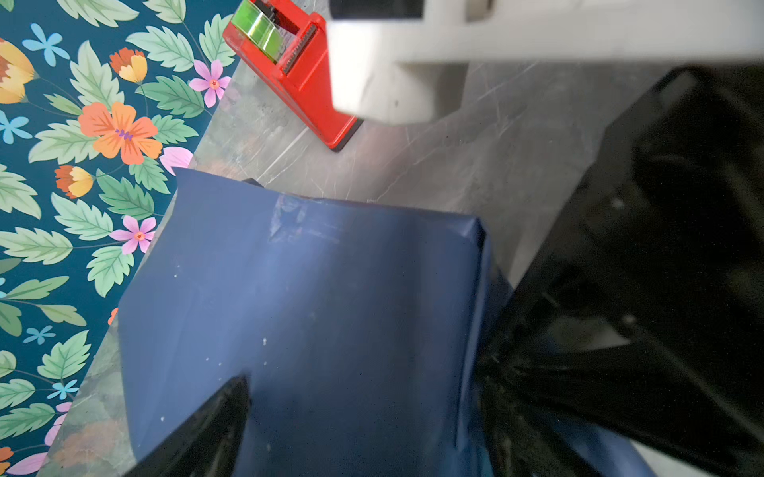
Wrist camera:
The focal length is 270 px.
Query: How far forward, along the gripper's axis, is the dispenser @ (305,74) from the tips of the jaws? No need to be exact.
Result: To be level with the dispenser @ (305,74), the gripper must still advance 14 centimeters.
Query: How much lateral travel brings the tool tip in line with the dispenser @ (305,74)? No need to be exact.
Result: The lateral offset of the dispenser @ (305,74) from the gripper fingertips is 4 centimeters to the left.
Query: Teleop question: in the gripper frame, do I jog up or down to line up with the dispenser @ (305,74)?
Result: To aim directly at the dispenser @ (305,74), the end effector must shift, in its own frame, up.
